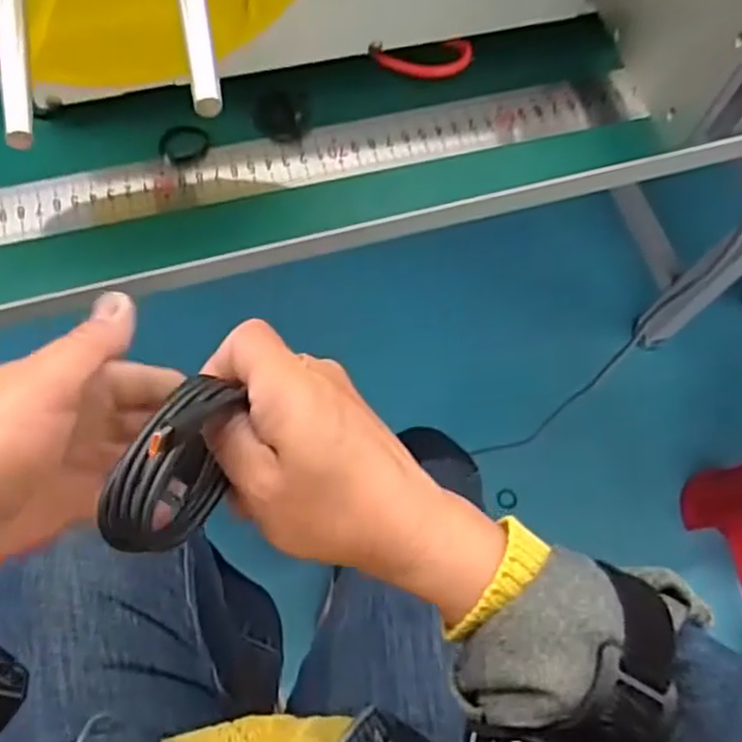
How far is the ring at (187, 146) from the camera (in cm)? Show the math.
Endpoints: (157, 146), (211, 146)
Actual size ≈ 3.1 cm
Size in the image = 211 − 157 = 54 px
Focal length ≈ 710 px
Depth = focal length × actual size ÷ size in the image = 710 × 3.1 ÷ 54 = 40.8 cm
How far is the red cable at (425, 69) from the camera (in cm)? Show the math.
Endpoints: (369, 56), (473, 51)
Actual size ≈ 6.1 cm
Size in the image = √((473 − 369)² + (56 − 51)²) = 104 px
Depth = focal length × actual size ÷ size in the image = 710 × 6.1 ÷ 104 = 41.6 cm
